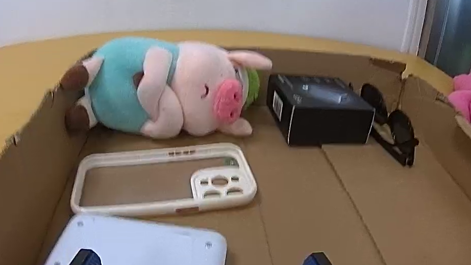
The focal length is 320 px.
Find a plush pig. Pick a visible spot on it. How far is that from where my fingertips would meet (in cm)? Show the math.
Where the fingertips would meet: pixel (199, 248), depth ≈ 13.1 cm
Plush pig: pixel (149, 87), depth ≈ 27.8 cm
Ahead = object depth - fingertip depth = 27.8 - 13.1 = 14.7 cm
Right of the fingertips ≈ -4.6 cm
Down from the fingertips ≈ -10.7 cm
Total distance = sqrt(ahead^2 + right^2 + down^2) = sqrt(14.7^2 + (-4.6)^2 + (-10.7)^2) = 18.8 cm
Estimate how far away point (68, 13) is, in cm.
72.4
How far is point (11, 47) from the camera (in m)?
0.719
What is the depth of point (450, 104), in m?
0.293
